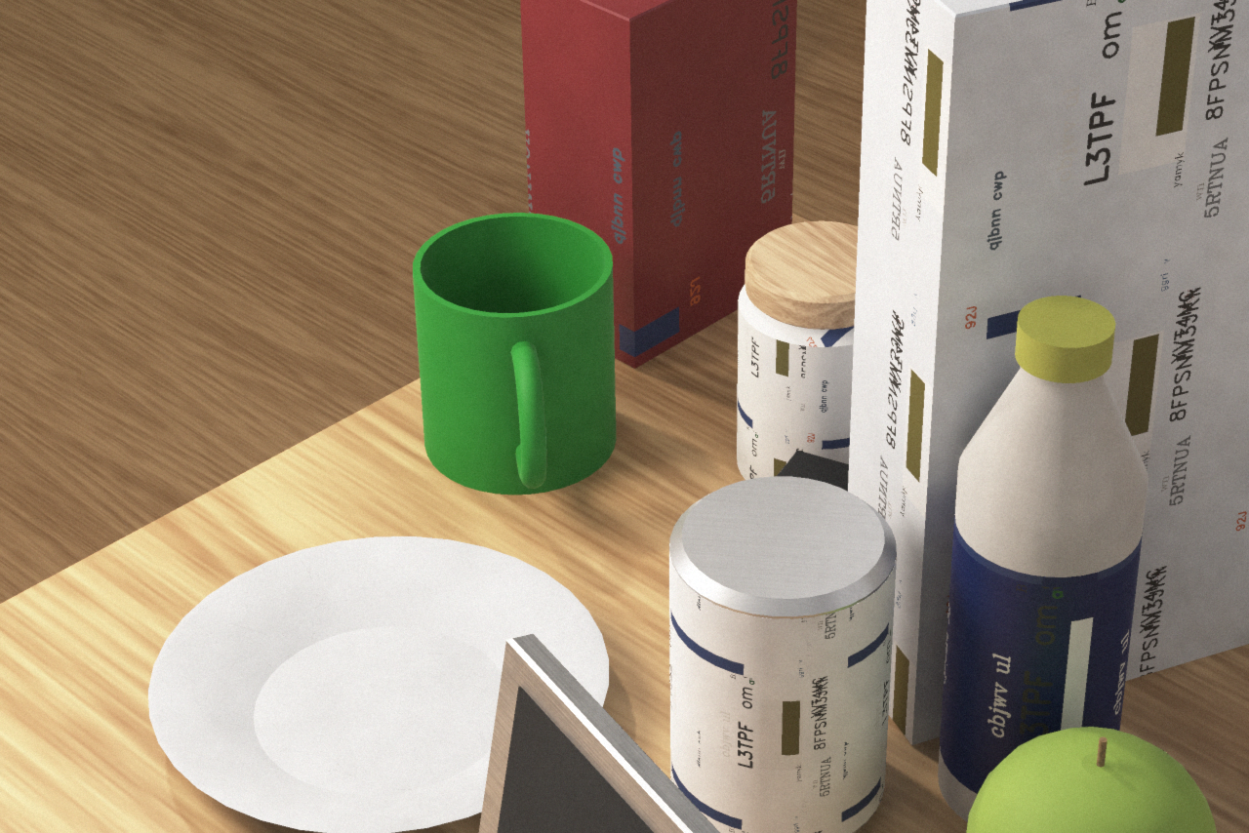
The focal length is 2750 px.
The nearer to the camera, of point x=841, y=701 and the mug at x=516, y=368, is point x=841, y=701.
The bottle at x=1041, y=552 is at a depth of 86.4 centimeters.
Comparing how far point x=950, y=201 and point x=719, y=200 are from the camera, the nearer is point x=950, y=201.
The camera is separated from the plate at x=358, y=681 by 100.1 centimeters.
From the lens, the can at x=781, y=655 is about 87.5 centimeters away.
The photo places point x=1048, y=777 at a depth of 85.4 centimeters.
